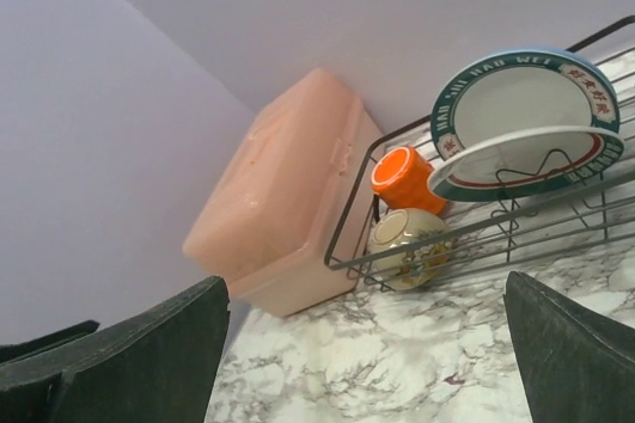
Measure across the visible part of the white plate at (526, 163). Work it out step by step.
Physical size: about 20.1 cm
Edges: (429, 180), (623, 145)
Apparent size = sqrt((623 - 429)^2 + (180 - 145)^2) = 197 px
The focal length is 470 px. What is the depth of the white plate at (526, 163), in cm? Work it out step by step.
Depth = focal length * physical size / apparent size = 470 * 20.1 / 197 = 48.0 cm
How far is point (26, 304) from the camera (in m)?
0.723
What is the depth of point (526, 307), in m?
0.126
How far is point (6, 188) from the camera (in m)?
0.729
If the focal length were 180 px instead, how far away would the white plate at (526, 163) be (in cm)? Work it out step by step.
Depth = focal length * physical size / apparent size = 180 * 20.1 / 197 = 18.4 cm
